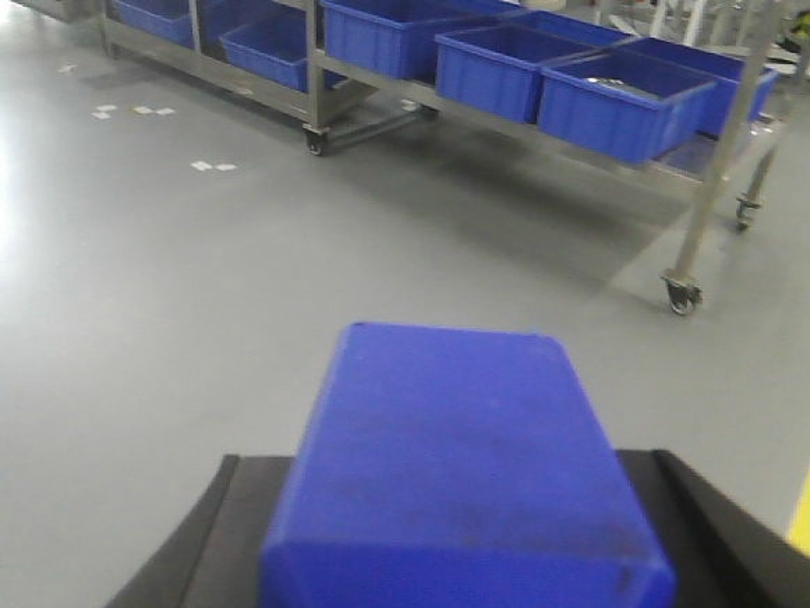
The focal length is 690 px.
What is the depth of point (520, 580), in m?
0.073
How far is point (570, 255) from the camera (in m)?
2.161
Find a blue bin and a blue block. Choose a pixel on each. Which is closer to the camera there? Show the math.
Blue bin: at (630, 126), depth ≈ 177.7 cm
Blue block: at (460, 526), depth ≈ 7.7 cm
Depths: 7.7 < 177.7
Closer to the camera: blue block
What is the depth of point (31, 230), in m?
1.969
